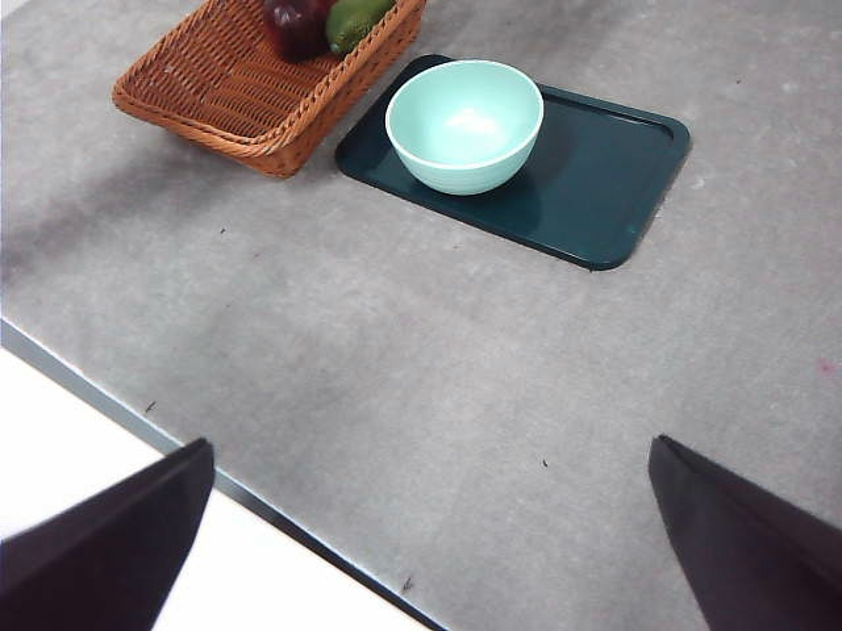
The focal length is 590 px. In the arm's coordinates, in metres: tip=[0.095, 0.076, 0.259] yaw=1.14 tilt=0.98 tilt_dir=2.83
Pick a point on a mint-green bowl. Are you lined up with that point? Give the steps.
Mint-green bowl: pixel (463, 121)
Spot straight below the gripper: (507, 620)
Offset right in the image ≈ -0.011 m
Offset up in the image ≈ 0.374 m
Image right, in the arm's axes = (cos(yaw), sin(yaw)) = (cos(1.14), sin(1.14)) = (0.418, 0.909)
Image up, in the arm's axes = (-sin(yaw), cos(yaw)) = (-0.909, 0.418)
Move = offset right * image right + offset up * image up = -0.011 * (0.418, 0.909) + 0.374 * (-0.909, 0.418) = (-0.345, 0.146) m
New position = tip + move = (0.095, 0.076) + (-0.345, 0.146) = (-0.250, 0.222) m
Length of the move = sqrt((-0.345)^2 + 0.146^2) = 0.375 m
Lined up (within 0.02 m)? 0.375 >= 0.02, so no
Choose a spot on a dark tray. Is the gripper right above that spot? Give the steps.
Dark tray: pixel (583, 197)
Spot straight below the gripper: (507, 620)
Offset right in the image ≈ 0.079 m
Offset up in the image ≈ 0.294 m
Image right, in the arm's axes = (cos(yaw), sin(yaw)) = (cos(1.14), sin(1.14)) = (0.418, 0.909)
Image up, in the arm's axes = (-sin(yaw), cos(yaw)) = (-0.909, 0.418)
Move = offset right * image right + offset up * image up = 0.079 * (0.418, 0.909) + 0.294 * (-0.909, 0.418) = (-0.234, 0.195) m
New position = tip + move = (0.095, 0.076) + (-0.234, 0.195) = (-0.139, 0.271) m
Length of the move = sqrt((-0.234)^2 + 0.195^2) = 0.305 m
Lined up (within 0.02 m)? 0.305 >= 0.02, so no
